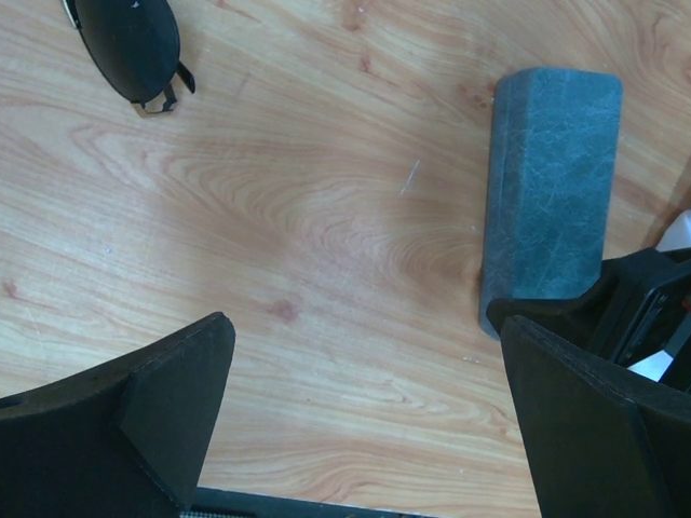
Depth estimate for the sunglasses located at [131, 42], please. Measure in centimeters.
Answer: Roughly 19.2 cm from the viewpoint.
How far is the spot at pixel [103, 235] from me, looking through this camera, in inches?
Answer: Maybe 9.1 in.
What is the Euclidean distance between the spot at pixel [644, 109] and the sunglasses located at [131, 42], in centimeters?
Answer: My estimate is 31.1 cm.
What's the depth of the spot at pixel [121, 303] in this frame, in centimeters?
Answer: 24.1 cm, roughly.
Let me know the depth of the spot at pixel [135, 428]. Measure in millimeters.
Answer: That's 90 mm.
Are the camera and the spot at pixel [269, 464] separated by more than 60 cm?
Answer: No
